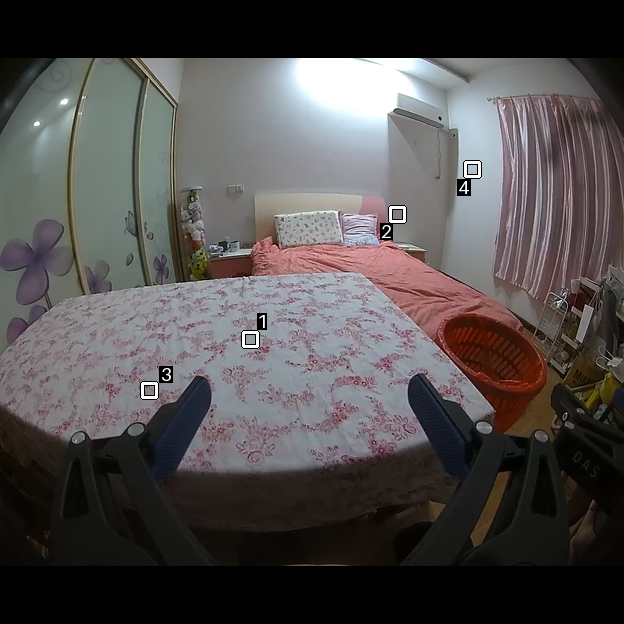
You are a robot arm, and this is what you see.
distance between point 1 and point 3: 0.2m
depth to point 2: 2.6m
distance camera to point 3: 0.3m
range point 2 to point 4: 1.3m
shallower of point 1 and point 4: point 1
